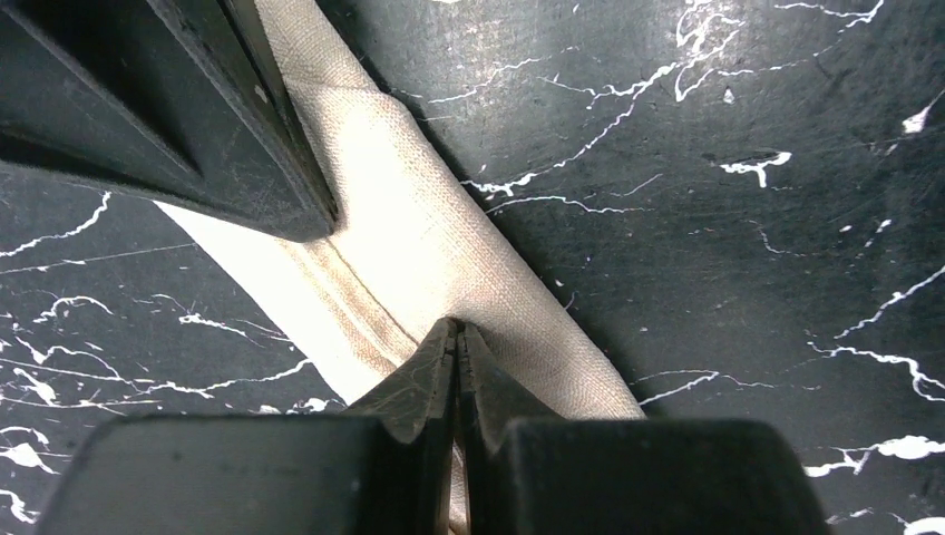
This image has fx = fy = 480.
<question>Which direction and how far sideways to align the fingertips with the cloth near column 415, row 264?</question>
<answer>Left: 1.2 centimeters.</answer>
<question>Tell me how much farther the gripper must advance to line up with the cloth.</question>
<answer>1.0 centimeters.</answer>
